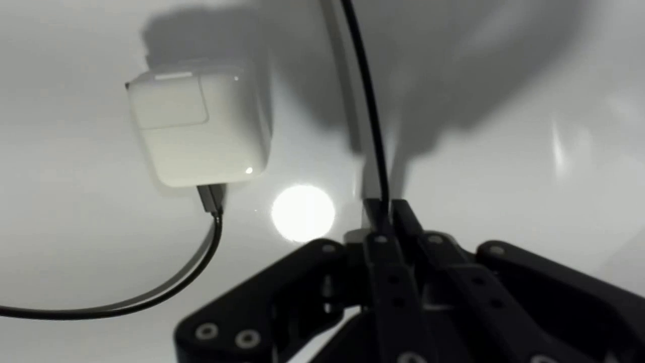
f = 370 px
<question>Is pixel (123, 334) in front of pixel (409, 49), as seen from the camera?</question>
<answer>no</answer>
<question>Pixel (293, 274) vs pixel (385, 64), which is nearer the lens?</question>
<answer>pixel (293, 274)</answer>
<question>does the camera sit more than 0.2 metres from pixel (251, 344)</question>
<answer>no</answer>
<question>Tell me how far into the scene pixel (226, 160) sits, measured from the camera. (Unit: m) Just the number.</question>
<answer>0.145</answer>
<question>the depth at pixel (123, 65)? (Unit: m) Just the number.</question>
<answer>0.155</answer>
